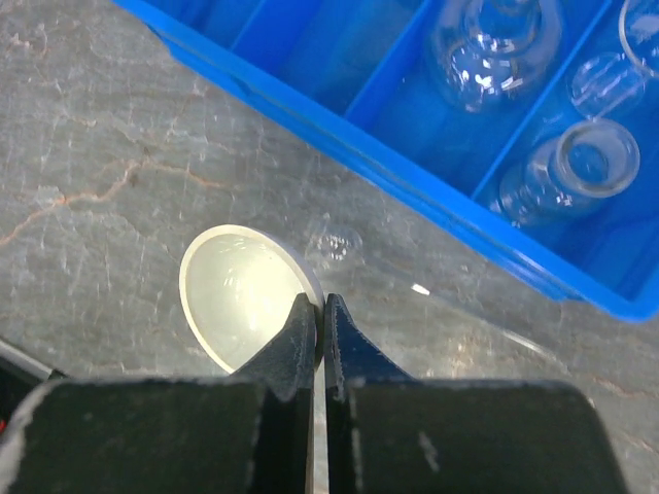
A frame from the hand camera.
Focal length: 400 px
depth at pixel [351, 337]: 10.1 cm
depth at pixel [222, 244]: 14.9 cm
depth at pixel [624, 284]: 18.9 cm
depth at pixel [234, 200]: 29.7 cm
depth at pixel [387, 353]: 27.2 cm
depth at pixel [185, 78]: 31.0 cm
